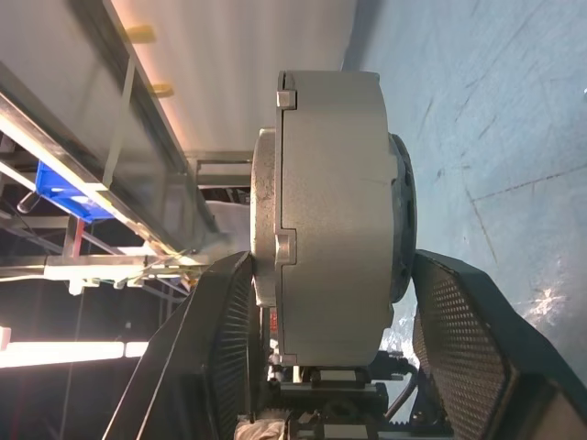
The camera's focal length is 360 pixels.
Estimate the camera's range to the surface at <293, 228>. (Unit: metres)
Roughly 0.087 m from the viewpoint.

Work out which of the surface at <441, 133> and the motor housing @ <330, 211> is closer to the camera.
The motor housing @ <330, 211> is nearer the lens.

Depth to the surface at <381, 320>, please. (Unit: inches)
The camera is 3.6 in from the surface at <381, 320>.

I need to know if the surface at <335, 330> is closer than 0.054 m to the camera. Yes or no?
no

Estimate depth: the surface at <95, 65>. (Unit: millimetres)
Close to 496 mm.

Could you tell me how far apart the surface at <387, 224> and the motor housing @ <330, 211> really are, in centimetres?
Approximately 1.4 cm.

